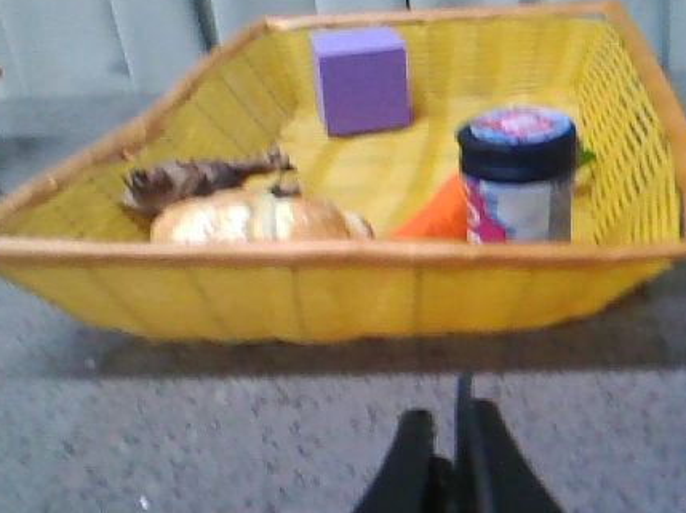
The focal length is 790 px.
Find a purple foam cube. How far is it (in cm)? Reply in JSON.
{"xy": [362, 79], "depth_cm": 53.5}
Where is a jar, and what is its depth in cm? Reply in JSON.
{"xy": [517, 151], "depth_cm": 29.9}
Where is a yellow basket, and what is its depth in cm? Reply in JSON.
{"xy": [151, 294], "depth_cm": 30.1}
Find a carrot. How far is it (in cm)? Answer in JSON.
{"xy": [438, 218], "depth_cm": 36.2}
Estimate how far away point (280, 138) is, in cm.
56.5
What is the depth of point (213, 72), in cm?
53.4
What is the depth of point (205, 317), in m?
0.312
